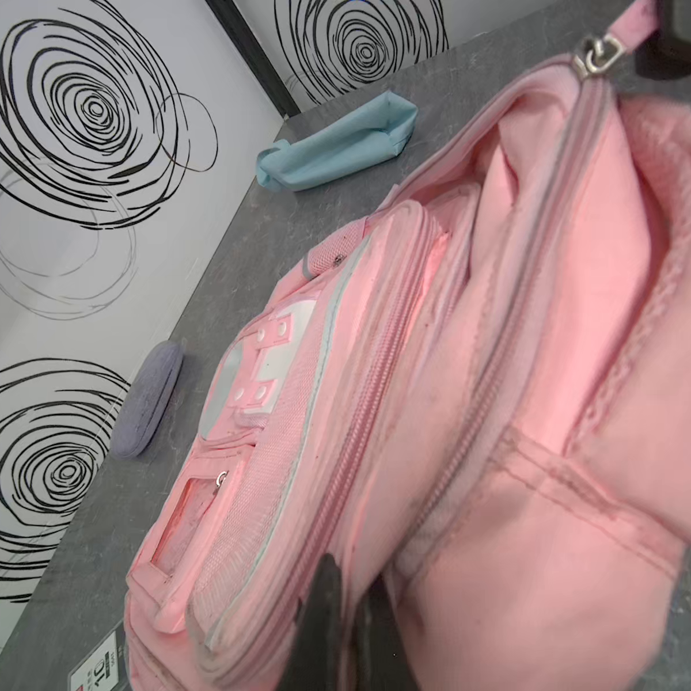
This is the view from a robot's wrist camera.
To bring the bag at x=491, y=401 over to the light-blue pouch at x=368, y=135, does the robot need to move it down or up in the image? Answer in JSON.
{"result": "up"}
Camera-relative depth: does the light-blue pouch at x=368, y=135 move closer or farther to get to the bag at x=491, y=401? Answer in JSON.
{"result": "closer"}
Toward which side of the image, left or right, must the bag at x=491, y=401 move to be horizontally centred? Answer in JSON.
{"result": "left"}
